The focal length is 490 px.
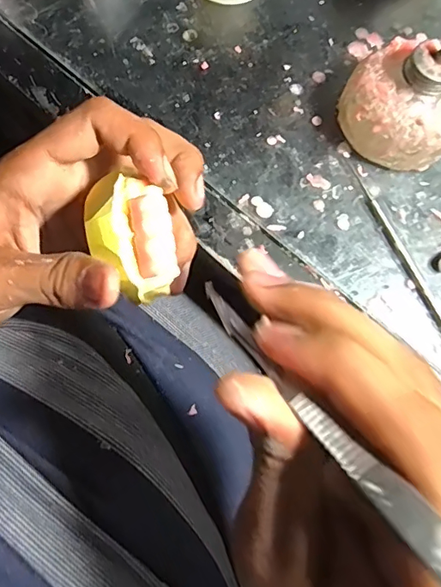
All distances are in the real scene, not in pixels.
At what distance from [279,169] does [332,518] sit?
0.216 meters

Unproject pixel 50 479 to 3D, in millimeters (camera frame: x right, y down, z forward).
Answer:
(-90, 90, 270)

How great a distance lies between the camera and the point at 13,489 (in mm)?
260

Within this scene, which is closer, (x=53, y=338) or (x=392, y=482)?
(x=392, y=482)

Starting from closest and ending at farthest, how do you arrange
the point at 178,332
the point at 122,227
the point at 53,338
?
the point at 122,227
the point at 53,338
the point at 178,332

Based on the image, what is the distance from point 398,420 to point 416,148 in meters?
0.207

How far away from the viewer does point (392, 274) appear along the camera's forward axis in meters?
0.317

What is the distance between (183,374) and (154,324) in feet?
0.130

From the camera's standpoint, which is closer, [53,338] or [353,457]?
[353,457]

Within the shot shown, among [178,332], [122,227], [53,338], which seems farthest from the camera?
[178,332]

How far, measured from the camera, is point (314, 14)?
343 mm

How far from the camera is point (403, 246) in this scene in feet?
1.046

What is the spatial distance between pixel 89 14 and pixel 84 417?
28.2cm

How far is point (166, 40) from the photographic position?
32.9cm

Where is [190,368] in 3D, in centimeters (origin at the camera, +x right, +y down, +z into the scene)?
(-2.3, 4.3, 33.7)

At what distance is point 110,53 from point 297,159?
0.515 ft

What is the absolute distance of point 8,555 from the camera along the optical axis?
227 millimetres

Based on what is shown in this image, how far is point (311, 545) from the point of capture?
0.168 metres

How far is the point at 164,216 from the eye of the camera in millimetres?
189

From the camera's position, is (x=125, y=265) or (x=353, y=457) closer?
(x=353, y=457)

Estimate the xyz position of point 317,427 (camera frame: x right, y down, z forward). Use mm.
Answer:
(25, 33, 150)

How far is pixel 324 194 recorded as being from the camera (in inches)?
12.66

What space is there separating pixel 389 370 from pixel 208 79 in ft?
0.834
